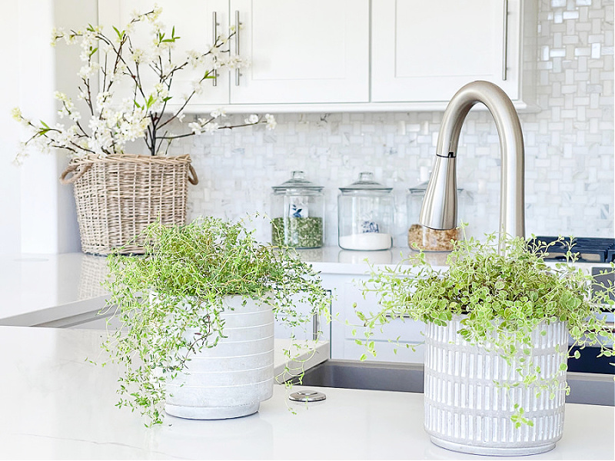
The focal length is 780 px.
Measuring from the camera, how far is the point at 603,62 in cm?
287

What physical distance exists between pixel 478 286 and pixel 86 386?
593mm

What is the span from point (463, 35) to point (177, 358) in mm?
2052

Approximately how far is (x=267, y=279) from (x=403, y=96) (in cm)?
189

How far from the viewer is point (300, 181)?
308 centimetres

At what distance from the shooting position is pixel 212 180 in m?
3.35

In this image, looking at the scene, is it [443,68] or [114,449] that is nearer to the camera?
[114,449]

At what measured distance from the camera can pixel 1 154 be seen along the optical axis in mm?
3363

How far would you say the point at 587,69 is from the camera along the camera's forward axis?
288 centimetres

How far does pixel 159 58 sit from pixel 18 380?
201cm

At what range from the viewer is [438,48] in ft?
8.80

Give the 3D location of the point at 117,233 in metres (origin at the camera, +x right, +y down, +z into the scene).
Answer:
(-0.71, 0.01, 2.89)

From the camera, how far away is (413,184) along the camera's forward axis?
10.2 ft

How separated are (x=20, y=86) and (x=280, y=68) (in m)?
1.02

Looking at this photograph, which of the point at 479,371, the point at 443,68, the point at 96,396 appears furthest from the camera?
the point at 443,68

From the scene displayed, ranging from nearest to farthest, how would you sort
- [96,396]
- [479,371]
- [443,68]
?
[479,371] < [96,396] < [443,68]

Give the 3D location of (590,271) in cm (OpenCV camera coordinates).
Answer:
(89, 13, 246)

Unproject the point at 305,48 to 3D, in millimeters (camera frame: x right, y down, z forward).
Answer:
(-7, -660, 2832)

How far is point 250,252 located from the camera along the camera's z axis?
94cm

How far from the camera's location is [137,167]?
2.85 meters

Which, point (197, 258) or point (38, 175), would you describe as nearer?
point (197, 258)

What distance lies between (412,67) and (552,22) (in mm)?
615

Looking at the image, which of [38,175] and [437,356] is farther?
[38,175]
